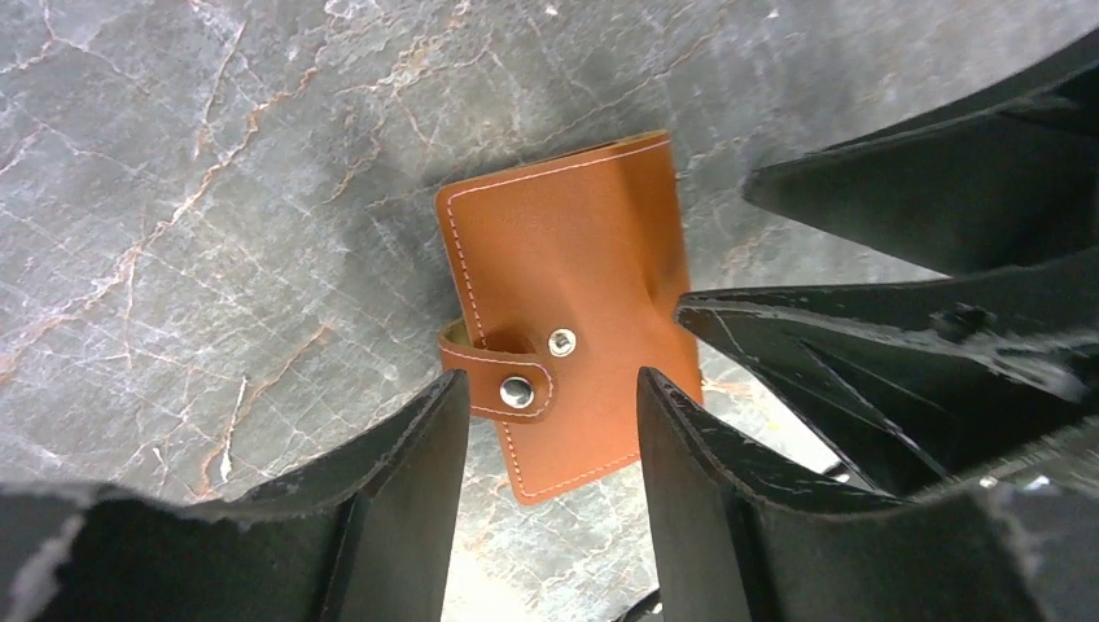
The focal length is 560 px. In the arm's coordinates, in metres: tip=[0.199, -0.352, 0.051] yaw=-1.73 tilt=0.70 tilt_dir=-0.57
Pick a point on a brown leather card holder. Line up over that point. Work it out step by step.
Brown leather card holder: at (563, 230)
Spot straight below the gripper: (538, 368)
Gap right in the image ≈ 0.010 m
Gap up in the image ≈ 0.038 m
Image right, in the arm's axes = (cos(yaw), sin(yaw)) = (cos(-1.73), sin(-1.73)) = (-0.159, -0.987)
Image up, in the arm's axes = (-sin(yaw), cos(yaw)) = (0.987, -0.159)
Move = gap right × image right + gap up × image up = 0.010 × (-0.159, -0.987) + 0.038 × (0.987, -0.159) = (0.036, -0.016) m
Goal = tip + move = (0.199, -0.352) + (0.036, -0.016) = (0.235, -0.368) m
Length of the move = √(0.036² + (-0.016)²) = 0.039 m
Lined up to begin with (within 0.02 m)? 0.039 ≥ 0.02, so no
